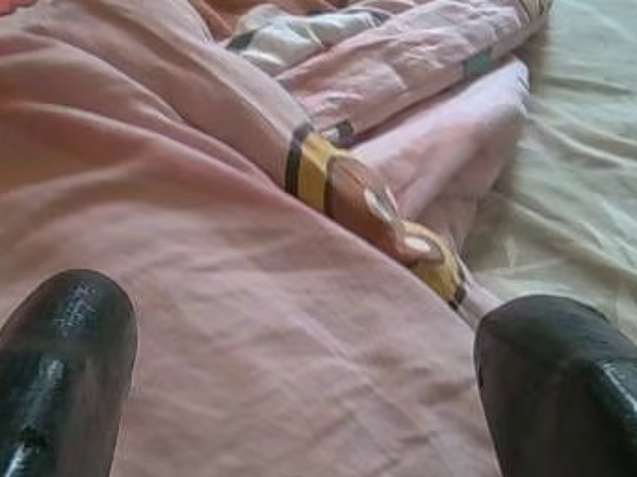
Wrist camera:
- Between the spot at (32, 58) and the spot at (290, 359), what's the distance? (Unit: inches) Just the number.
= 5.2
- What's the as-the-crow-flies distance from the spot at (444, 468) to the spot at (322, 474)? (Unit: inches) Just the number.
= 1.5
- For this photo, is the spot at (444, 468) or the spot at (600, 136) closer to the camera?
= spot at (444, 468)
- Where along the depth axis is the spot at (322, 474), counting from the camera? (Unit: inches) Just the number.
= 6.8
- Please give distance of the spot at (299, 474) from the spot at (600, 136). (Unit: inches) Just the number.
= 15.4
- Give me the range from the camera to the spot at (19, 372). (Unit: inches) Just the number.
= 2.8
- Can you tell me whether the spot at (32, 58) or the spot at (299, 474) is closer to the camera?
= spot at (299, 474)
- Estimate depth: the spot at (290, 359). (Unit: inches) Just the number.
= 7.5
